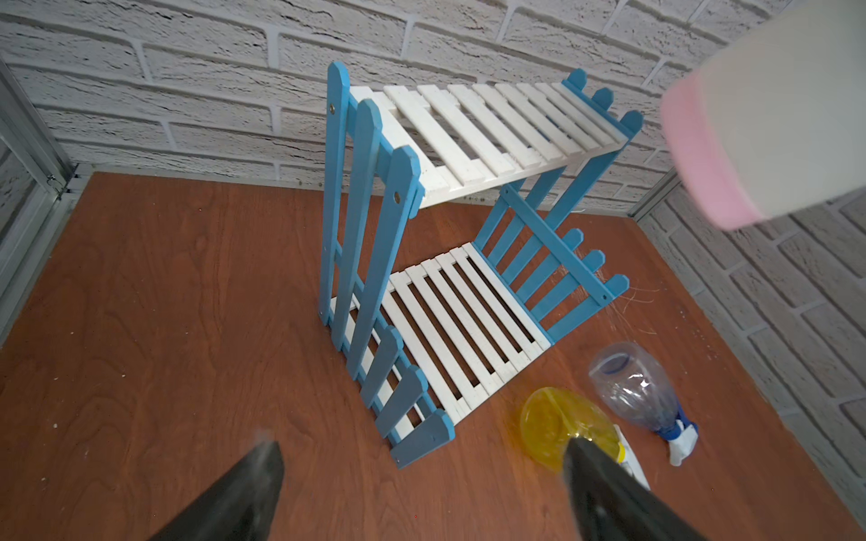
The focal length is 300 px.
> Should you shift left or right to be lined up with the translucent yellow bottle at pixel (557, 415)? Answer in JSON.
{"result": "right"}
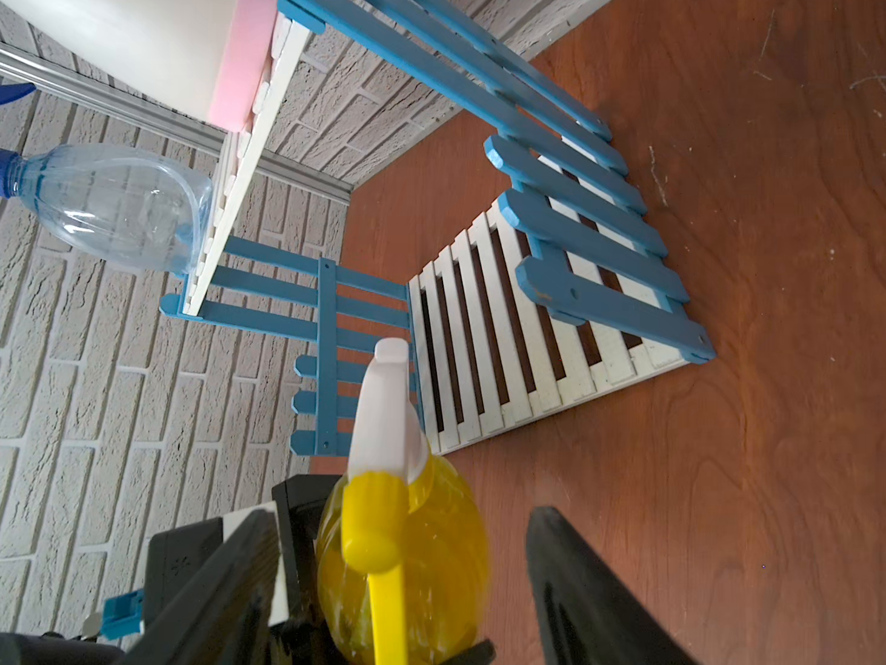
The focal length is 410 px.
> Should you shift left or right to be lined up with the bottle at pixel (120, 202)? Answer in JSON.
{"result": "left"}
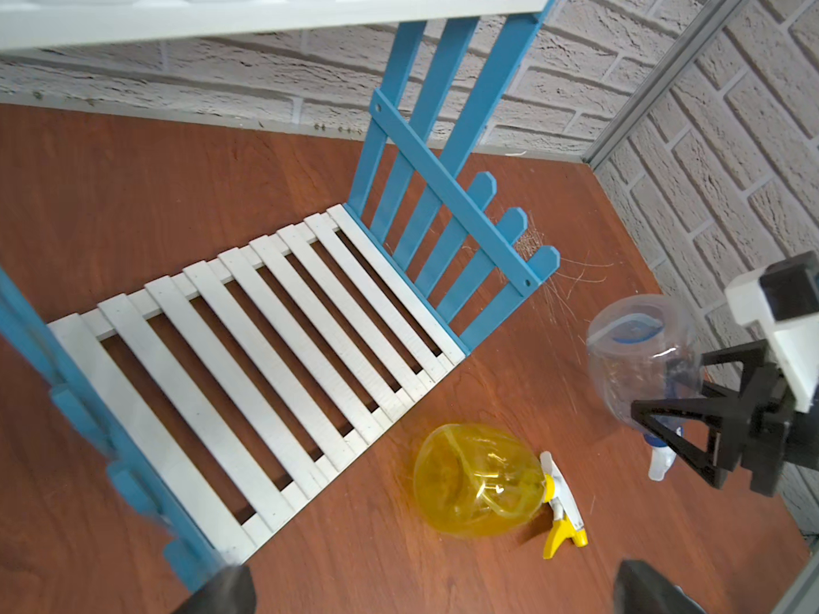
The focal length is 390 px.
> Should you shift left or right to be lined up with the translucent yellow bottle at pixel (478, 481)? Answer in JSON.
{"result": "right"}
